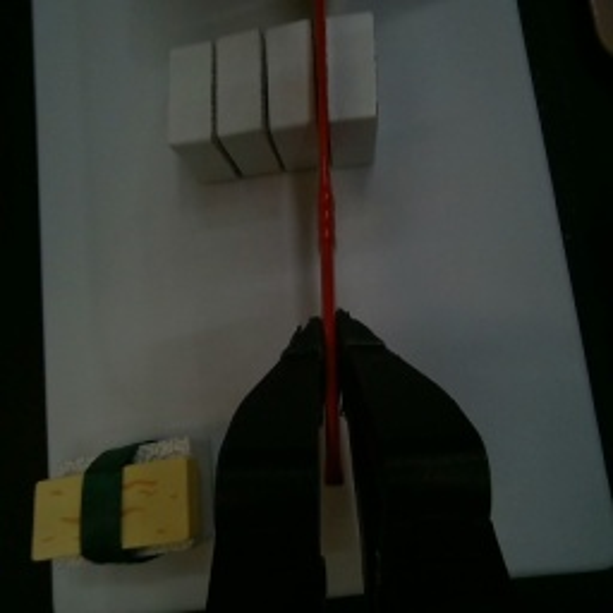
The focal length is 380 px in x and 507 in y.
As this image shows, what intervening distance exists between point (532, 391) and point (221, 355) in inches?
5.63

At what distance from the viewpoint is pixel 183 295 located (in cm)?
19.4

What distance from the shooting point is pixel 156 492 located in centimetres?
15.5

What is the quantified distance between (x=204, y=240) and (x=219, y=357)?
0.047m

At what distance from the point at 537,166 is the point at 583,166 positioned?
0.019m

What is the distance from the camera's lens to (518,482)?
158mm

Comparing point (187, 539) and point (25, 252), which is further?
point (25, 252)

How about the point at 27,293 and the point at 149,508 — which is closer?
the point at 149,508

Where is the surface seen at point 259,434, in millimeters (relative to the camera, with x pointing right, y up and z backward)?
(-10, -20, -80)

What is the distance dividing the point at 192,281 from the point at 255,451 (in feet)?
0.434

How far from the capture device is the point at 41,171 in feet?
0.717

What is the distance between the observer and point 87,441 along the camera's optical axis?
195 mm

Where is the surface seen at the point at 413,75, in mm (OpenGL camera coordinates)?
(53, 86, -185)

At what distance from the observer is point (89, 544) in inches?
6.07

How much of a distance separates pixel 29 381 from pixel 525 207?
26.2cm

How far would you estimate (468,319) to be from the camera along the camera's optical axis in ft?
0.554

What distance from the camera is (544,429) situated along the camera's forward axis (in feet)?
0.521

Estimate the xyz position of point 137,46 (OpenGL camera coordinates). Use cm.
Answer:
(-9.6, 11.2, -21.3)

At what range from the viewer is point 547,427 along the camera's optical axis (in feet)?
0.521

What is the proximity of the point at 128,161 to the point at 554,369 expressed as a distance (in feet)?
0.742
